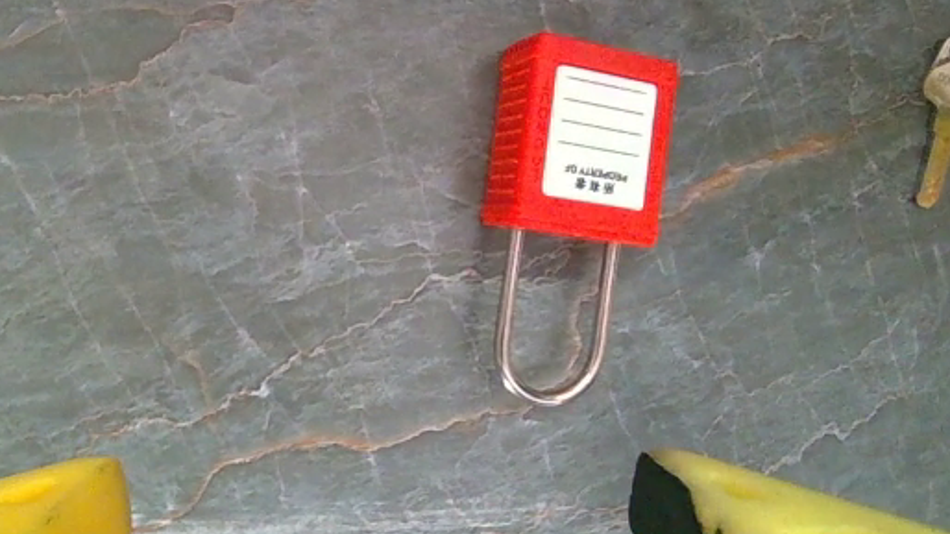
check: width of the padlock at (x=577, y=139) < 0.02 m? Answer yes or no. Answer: No.
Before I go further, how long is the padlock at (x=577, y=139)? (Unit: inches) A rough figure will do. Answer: Approximately 3 in.
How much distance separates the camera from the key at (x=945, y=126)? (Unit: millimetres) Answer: Approximately 221 mm.
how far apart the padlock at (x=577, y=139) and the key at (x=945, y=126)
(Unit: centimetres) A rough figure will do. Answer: Approximately 14 cm.
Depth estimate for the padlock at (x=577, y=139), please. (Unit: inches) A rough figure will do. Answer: Approximately 7 in.
